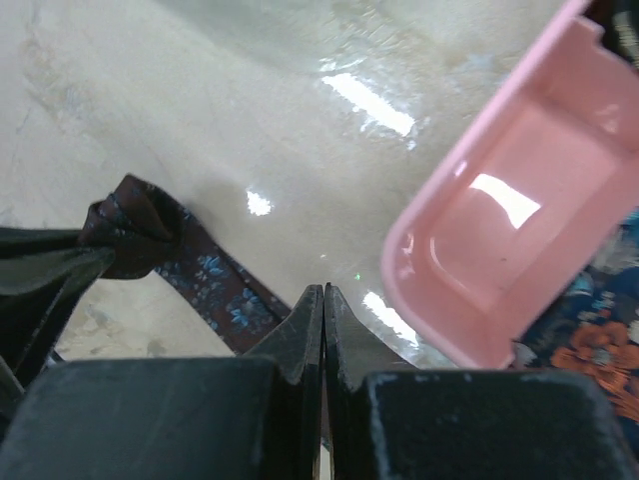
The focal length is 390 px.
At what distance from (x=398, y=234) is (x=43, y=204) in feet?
0.997

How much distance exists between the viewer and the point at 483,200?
21.2cm

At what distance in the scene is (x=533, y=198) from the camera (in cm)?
20.5

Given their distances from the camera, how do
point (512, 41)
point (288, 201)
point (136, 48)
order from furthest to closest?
point (136, 48) > point (288, 201) > point (512, 41)

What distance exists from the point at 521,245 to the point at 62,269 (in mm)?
223

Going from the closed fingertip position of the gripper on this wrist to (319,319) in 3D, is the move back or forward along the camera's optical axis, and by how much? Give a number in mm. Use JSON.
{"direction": "back", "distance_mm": 42}

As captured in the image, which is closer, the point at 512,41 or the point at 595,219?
the point at 595,219

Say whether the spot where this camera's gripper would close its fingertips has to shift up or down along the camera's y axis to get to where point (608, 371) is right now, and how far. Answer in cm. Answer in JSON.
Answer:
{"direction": "down", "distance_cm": 2.7}

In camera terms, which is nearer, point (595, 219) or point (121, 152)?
point (595, 219)

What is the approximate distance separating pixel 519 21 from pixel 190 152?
0.211m

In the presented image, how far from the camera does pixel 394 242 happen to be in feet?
0.482

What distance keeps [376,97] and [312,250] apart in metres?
0.099

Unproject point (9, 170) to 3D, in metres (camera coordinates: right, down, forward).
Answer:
(-0.261, -0.062, 0.318)

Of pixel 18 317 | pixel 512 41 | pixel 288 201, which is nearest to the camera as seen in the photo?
pixel 18 317

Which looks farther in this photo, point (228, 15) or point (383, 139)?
point (228, 15)

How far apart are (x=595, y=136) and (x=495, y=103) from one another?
98mm

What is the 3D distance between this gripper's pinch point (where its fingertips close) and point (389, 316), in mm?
98

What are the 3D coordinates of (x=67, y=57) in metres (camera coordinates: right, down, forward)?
(-0.195, -0.141, 0.291)

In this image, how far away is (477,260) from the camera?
0.216m

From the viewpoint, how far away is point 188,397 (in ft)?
0.104

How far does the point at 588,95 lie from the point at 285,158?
0.527 feet

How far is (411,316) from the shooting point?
14.6 centimetres

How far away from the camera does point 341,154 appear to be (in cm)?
23.6

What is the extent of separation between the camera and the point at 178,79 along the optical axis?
0.869 feet

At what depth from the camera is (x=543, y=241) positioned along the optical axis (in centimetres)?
20.5

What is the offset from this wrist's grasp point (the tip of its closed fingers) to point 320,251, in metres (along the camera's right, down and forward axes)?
(-0.003, -0.015, 0.096)

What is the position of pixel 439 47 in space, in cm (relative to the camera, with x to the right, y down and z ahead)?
(6.2, -10.9, 21.5)
